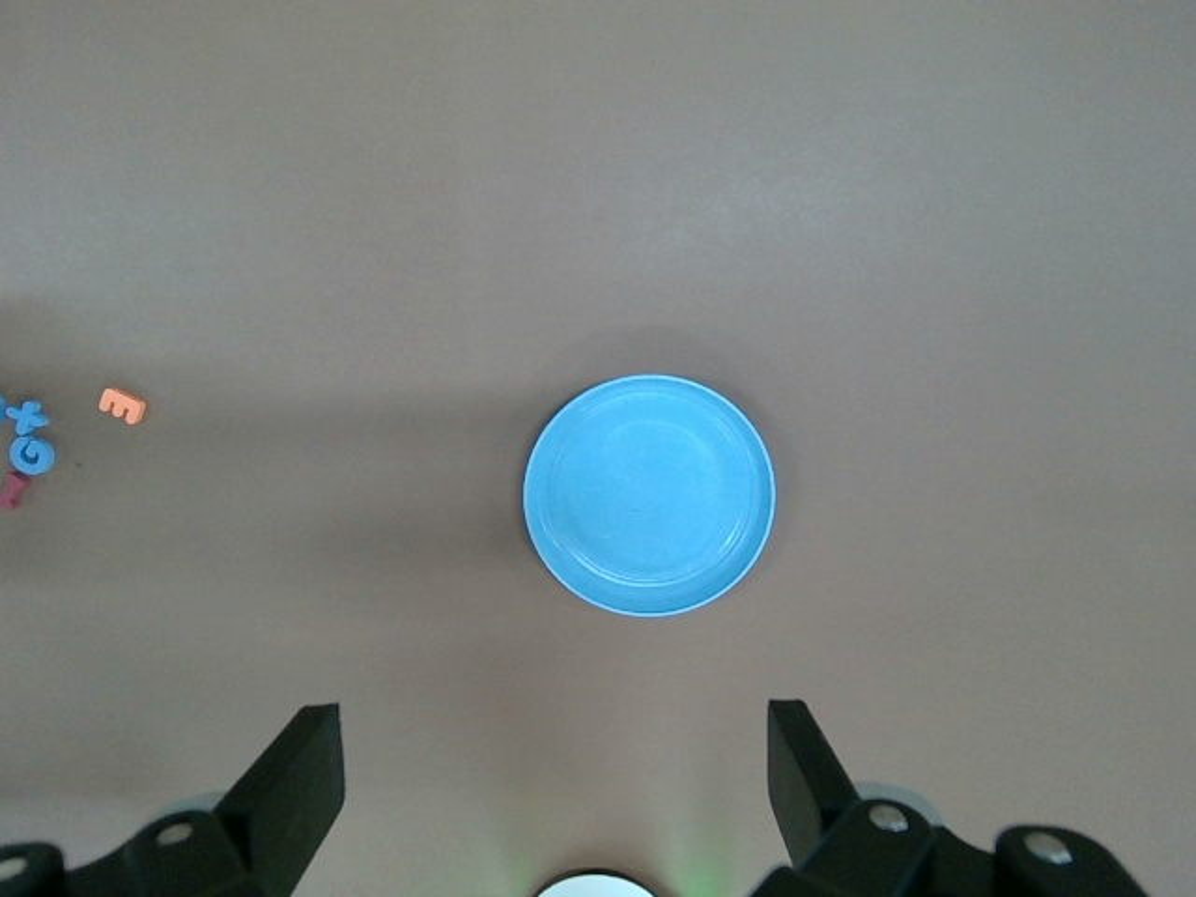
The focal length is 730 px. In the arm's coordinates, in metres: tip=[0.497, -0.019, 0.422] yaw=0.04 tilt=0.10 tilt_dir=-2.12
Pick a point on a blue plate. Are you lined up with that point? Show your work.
Blue plate: pixel (649, 494)
Spot straight below the gripper: (613, 420)
Error right in the picture ≈ 0.029 m
Error up in the picture ≈ -0.060 m
Picture right, in the arm's axes = (cos(yaw), sin(yaw)) = (cos(0.04), sin(0.04)) = (0.999, 0.040)
Picture up, in the arm's axes = (-sin(yaw), cos(yaw)) = (-0.040, 0.999)
Move = error right × picture right + error up × picture up = 0.029 × (0.999, 0.040) + (-0.060) × (-0.040, 0.999) = (0.031, -0.059) m
Target = tip + move = (0.497, -0.019) + (0.031, -0.059) = (0.528, -0.078) m
Length of the move = √(0.031² + (-0.059)²) = 0.067 m
Lined up (within 0.02 m)? 0.067 ≥ 0.02, so no
